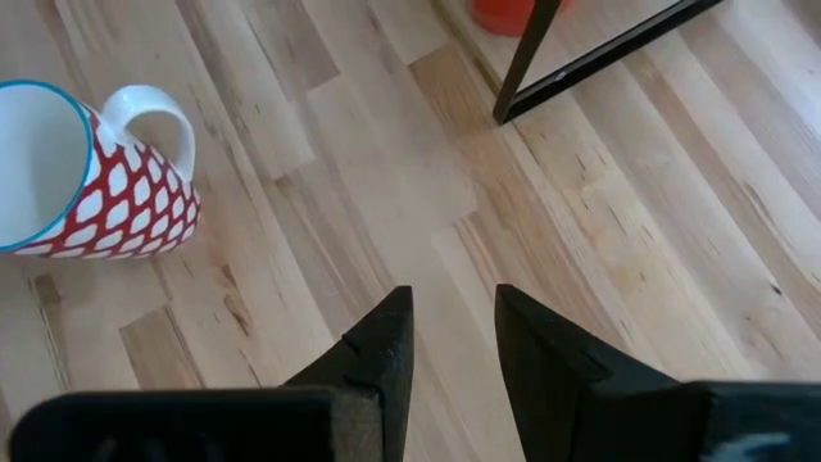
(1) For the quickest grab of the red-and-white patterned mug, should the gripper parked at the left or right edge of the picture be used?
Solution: left
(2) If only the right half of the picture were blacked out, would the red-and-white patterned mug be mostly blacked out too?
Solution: no
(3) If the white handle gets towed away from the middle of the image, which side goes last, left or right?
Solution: right
